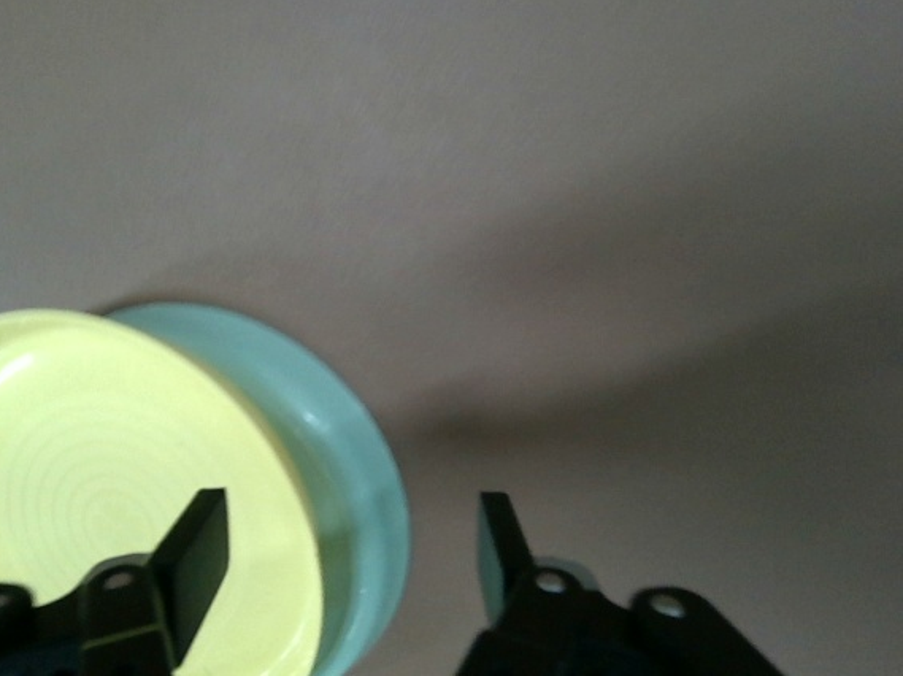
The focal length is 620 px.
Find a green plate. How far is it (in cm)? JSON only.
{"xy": [356, 470], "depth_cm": 22.3}
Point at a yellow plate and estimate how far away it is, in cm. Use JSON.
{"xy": [64, 486], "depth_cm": 25.5}
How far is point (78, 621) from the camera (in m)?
0.108
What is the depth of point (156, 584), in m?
0.113
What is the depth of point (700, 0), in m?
0.182
